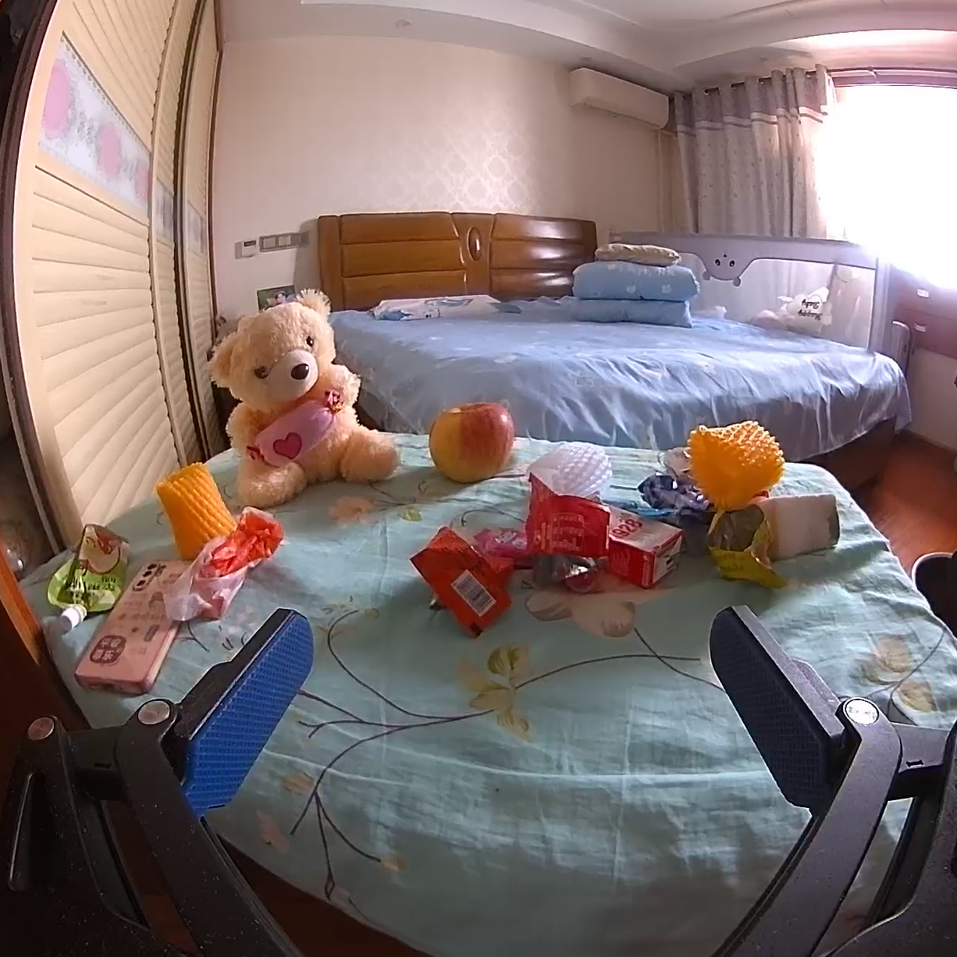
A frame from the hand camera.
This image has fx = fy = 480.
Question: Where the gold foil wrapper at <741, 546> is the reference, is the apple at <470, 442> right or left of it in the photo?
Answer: left

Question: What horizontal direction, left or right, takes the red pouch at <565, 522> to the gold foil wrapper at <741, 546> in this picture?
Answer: right

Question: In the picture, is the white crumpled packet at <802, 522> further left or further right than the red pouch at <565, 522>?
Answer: right

